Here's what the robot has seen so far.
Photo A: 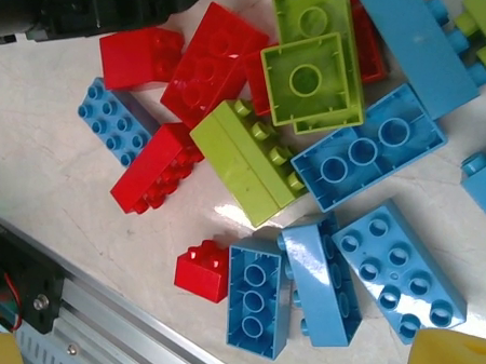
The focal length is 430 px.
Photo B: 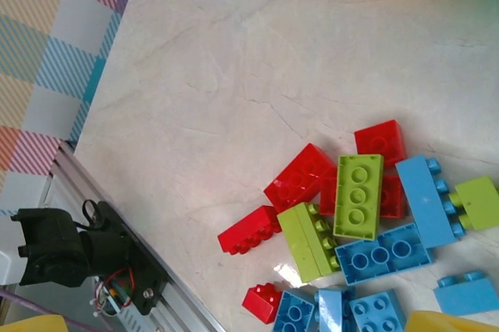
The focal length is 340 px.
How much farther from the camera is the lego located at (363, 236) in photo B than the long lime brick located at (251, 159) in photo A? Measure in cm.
4.0 cm
